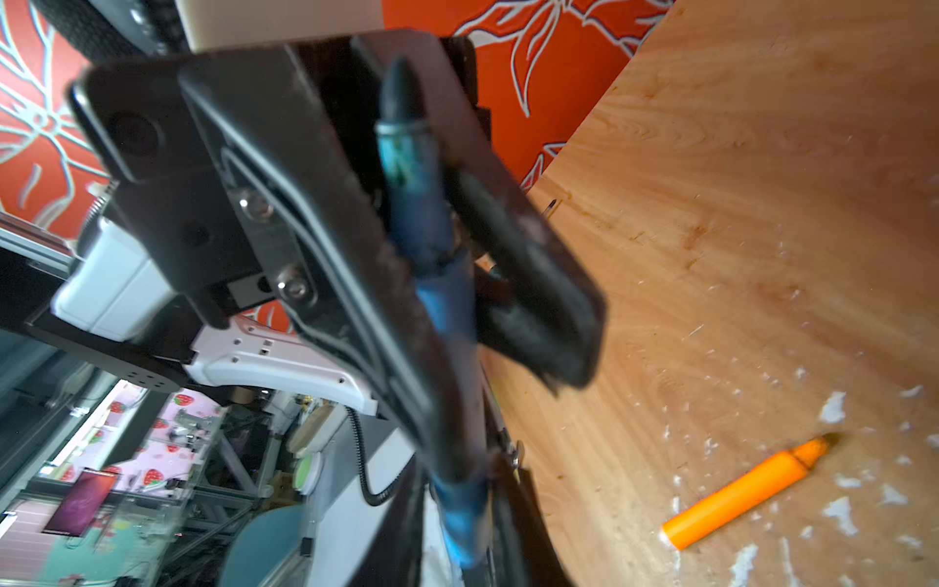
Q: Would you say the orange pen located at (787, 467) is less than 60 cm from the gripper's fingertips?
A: yes
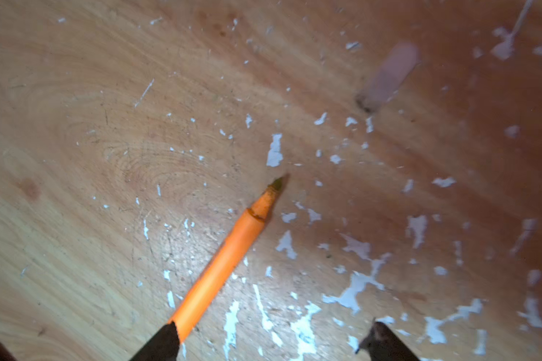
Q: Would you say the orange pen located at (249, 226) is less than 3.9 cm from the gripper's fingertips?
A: no
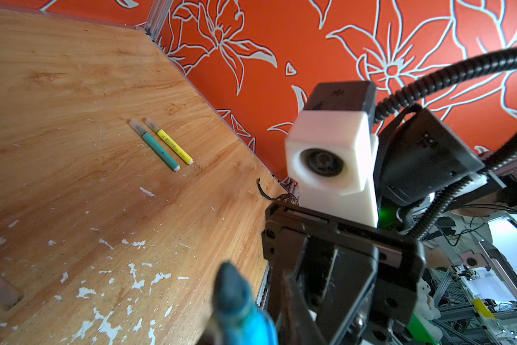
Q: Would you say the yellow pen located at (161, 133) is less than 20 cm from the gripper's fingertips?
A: no
